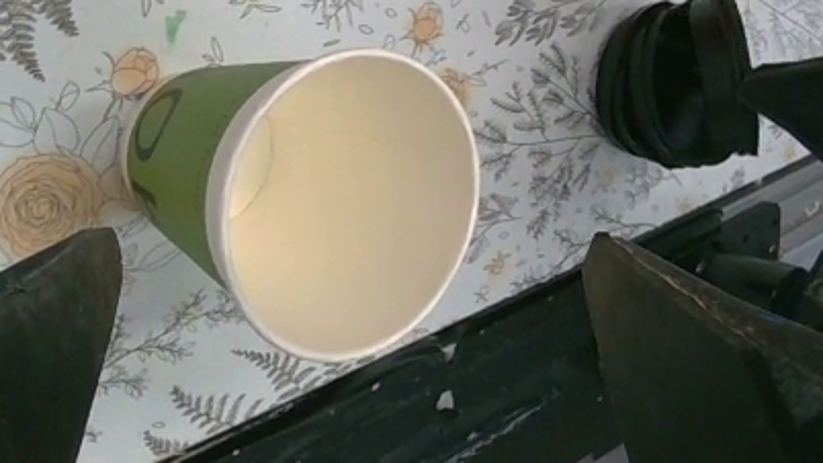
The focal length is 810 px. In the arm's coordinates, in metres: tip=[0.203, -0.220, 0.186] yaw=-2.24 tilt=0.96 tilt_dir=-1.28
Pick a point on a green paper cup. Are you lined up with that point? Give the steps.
Green paper cup: at (316, 183)
Where the gripper would land, going straight down: (193, 199)
Offset right in the image ≈ 0.076 m
Offset up in the image ≈ -0.012 m
Image right, in the arm's axes = (cos(yaw), sin(yaw)) = (cos(-2.24), sin(-2.24)) = (-0.620, -0.784)
Image up, in the arm's axes = (-sin(yaw), cos(yaw)) = (0.784, -0.620)
Move = offset right × image right + offset up × image up = 0.076 × (-0.620, -0.784) + (-0.012) × (0.784, -0.620) = (-0.057, -0.052) m
New position = tip + move = (0.203, -0.220) + (-0.057, -0.052) = (0.146, -0.272) m
Length of the move = √((-0.057)² + (-0.052)²) = 0.077 m
Lined up (within 0.02 m)? 0.077 ≥ 0.02, so no
